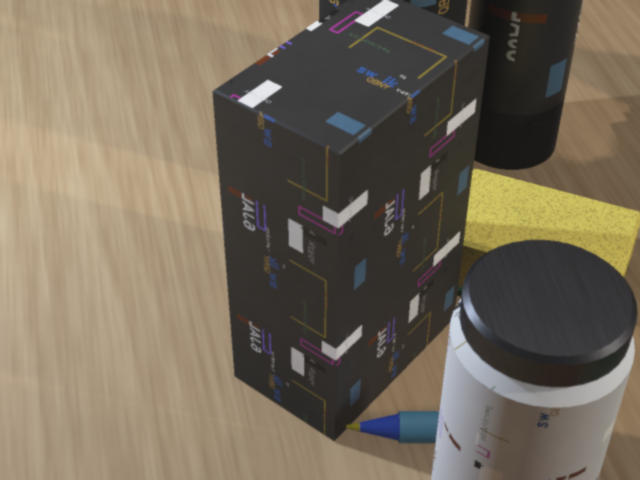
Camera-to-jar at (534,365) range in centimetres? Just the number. 34.8
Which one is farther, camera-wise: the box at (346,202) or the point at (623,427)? point at (623,427)
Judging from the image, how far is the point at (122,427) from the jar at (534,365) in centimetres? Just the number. 23.2
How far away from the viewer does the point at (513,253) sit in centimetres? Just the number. 38.0
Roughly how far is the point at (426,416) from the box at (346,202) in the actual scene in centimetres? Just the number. 13.4
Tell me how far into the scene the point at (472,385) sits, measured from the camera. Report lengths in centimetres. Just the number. 36.9
